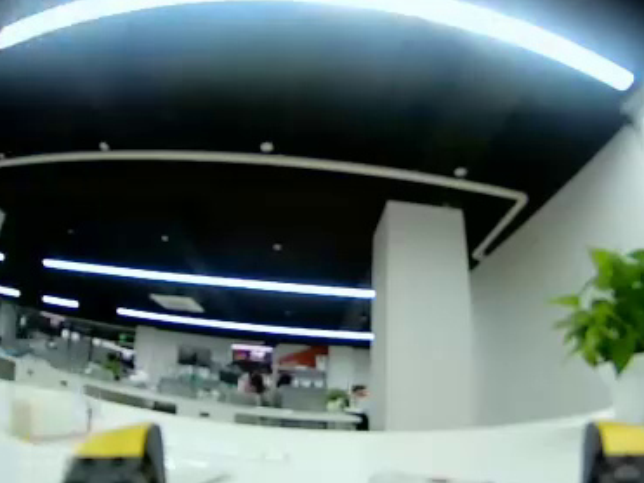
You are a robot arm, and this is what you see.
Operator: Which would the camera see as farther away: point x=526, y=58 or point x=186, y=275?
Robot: Point x=186, y=275
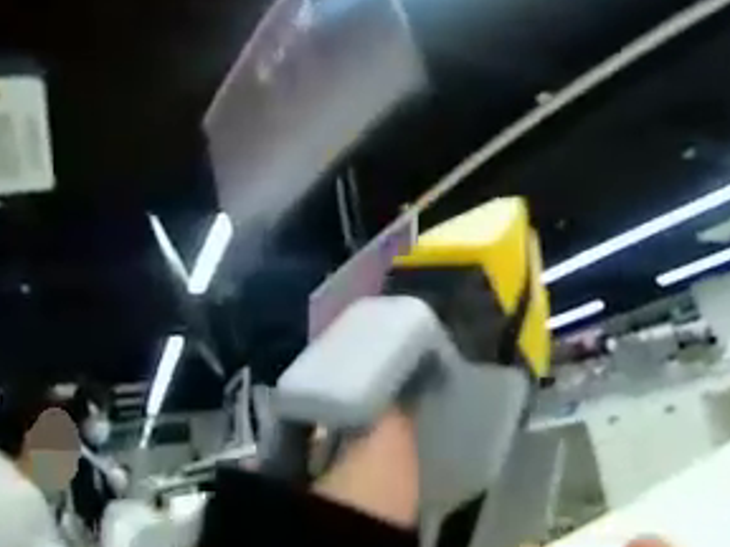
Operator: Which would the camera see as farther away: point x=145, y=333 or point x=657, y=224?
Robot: Point x=145, y=333
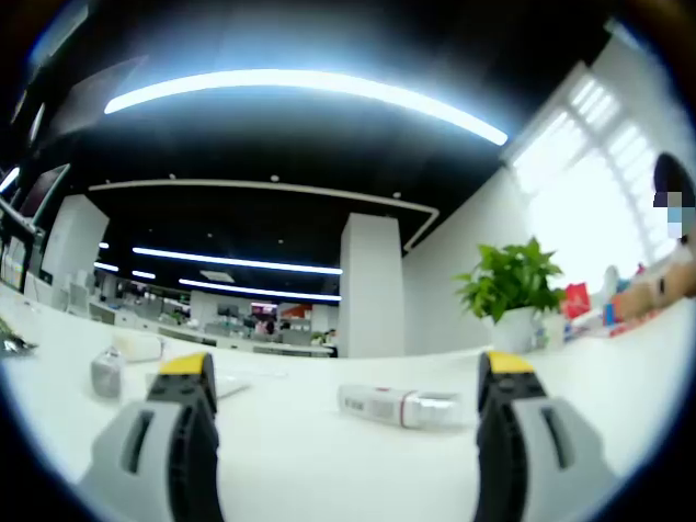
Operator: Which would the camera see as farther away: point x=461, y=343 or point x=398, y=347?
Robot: Point x=398, y=347
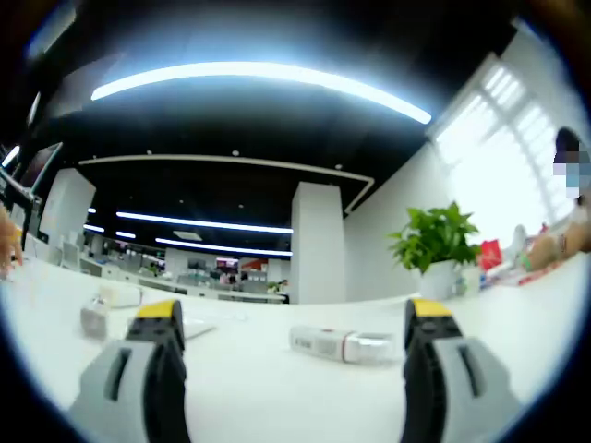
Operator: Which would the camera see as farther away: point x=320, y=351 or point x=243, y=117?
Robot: Point x=243, y=117
